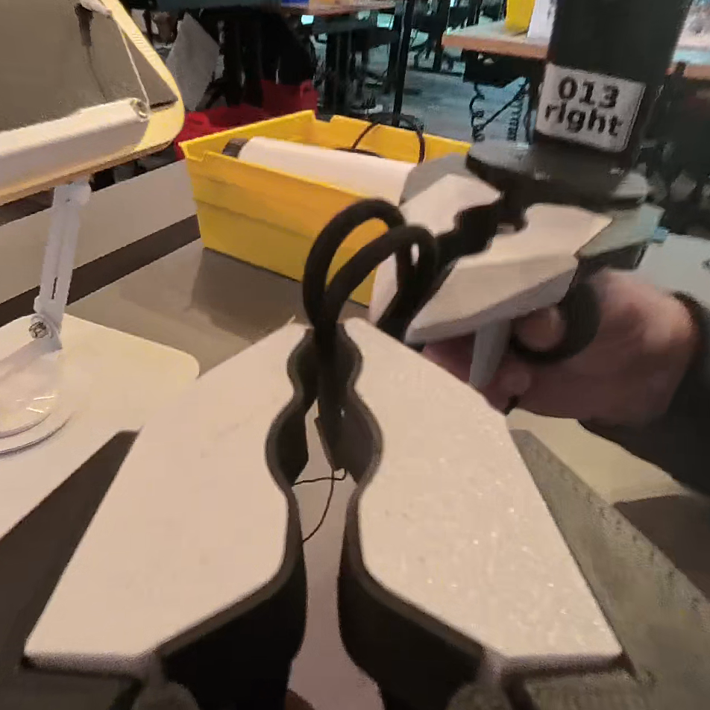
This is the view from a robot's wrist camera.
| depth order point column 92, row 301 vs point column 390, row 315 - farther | point column 92, row 301 |
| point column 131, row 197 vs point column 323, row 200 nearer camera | point column 323, row 200 |
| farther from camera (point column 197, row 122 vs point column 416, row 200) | point column 197, row 122 |
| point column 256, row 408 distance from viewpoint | 98 mm |
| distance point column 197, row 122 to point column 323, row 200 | 2554 mm |
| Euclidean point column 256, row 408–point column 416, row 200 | 137 mm |
